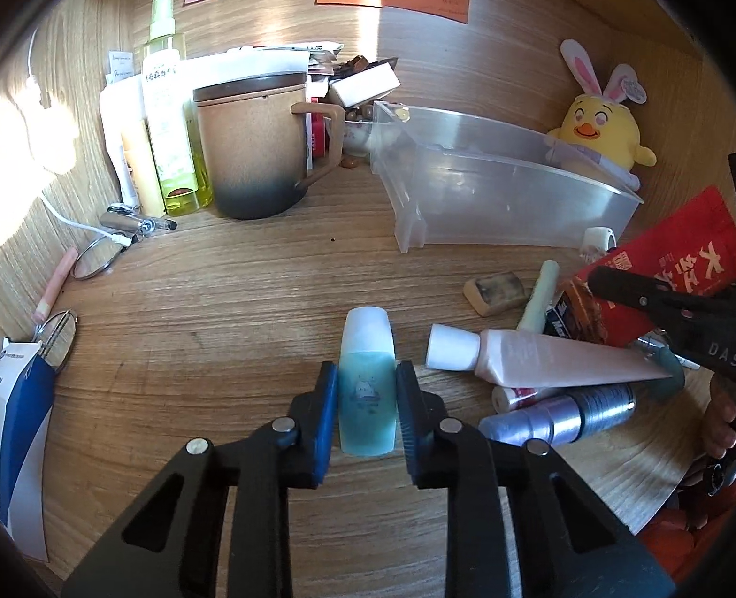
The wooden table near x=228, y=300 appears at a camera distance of 15.8 cm.
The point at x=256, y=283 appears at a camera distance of 16.9 cm.
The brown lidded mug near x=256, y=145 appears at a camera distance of 16.9 cm.
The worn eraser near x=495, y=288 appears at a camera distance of 16.3 cm.
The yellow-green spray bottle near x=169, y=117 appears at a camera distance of 15.8 cm.
